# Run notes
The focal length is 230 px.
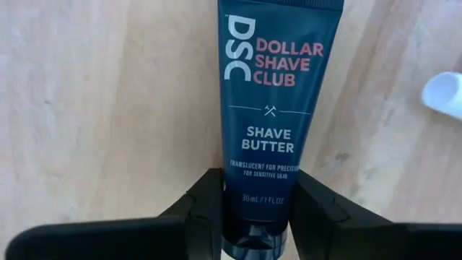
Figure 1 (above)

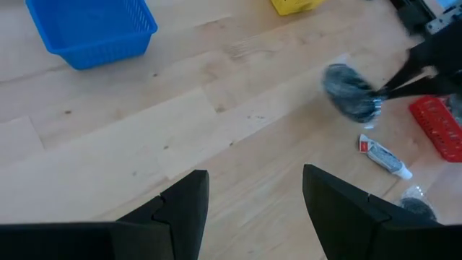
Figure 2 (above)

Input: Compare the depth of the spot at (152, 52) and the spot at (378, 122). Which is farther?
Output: The spot at (378, 122).
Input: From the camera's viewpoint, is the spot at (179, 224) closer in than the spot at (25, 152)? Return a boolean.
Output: True
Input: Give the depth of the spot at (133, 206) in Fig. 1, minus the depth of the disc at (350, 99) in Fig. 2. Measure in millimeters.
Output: -223 millimetres.
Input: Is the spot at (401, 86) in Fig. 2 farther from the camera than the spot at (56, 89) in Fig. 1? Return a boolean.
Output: True
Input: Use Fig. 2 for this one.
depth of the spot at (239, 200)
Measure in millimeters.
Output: 297 millimetres.
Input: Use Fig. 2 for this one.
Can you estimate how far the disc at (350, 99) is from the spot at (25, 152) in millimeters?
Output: 407 millimetres.
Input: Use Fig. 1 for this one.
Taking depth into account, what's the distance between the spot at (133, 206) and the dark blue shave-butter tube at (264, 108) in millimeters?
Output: 85 millimetres.
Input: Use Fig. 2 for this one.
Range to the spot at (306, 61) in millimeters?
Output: 407 millimetres.
